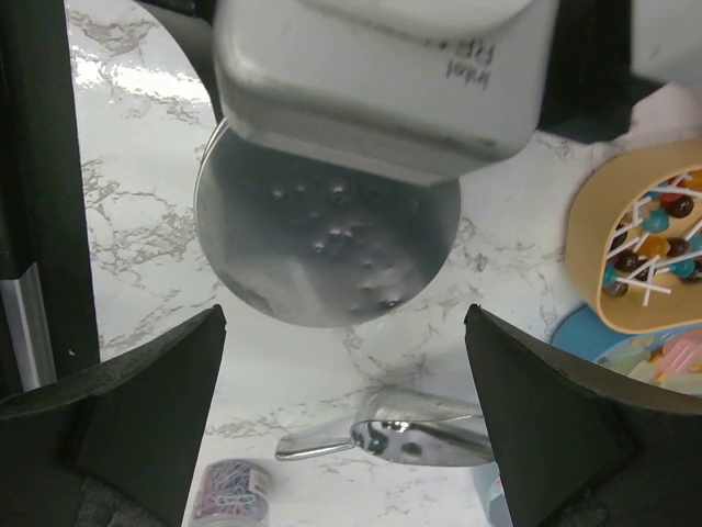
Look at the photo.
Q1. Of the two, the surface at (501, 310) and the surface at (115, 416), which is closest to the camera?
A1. the surface at (115, 416)

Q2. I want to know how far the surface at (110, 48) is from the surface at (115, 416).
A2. 17.9 cm

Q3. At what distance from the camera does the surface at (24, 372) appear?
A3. 27.2 cm

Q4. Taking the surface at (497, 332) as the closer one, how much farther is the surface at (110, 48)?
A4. 7.0 cm

